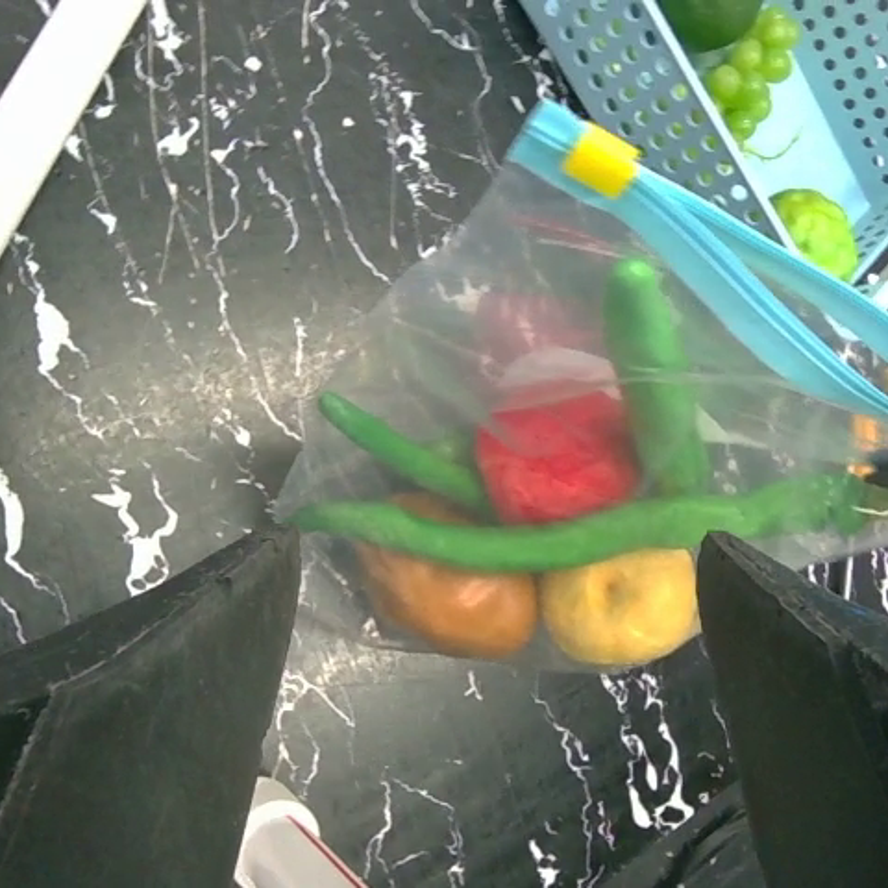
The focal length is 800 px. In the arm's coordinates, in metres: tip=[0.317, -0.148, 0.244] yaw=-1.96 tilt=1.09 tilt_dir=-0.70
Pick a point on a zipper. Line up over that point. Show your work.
Zipper: at (774, 306)
Spot straight below the gripper: (231, 552)
Error right in the picture ≈ 0.080 m
Error up in the picture ≈ 0.060 m
Picture right, in the arm's axes = (cos(yaw), sin(yaw)) = (cos(-1.96), sin(-1.96)) = (-0.379, -0.925)
Picture up, in the arm's axes = (-sin(yaw), cos(yaw)) = (0.925, -0.379)
Move = error right × picture right + error up × picture up = 0.080 × (-0.379, -0.925) + 0.060 × (0.925, -0.379) = (0.025, -0.097) m
New position = tip + move = (0.317, -0.148) + (0.025, -0.097) = (0.342, -0.245) m
Distance to move = √(0.025² + (-0.097)²) = 0.100 m
Lined up before moving (within 0.02 m)? 0.100 ≥ 0.02, so no
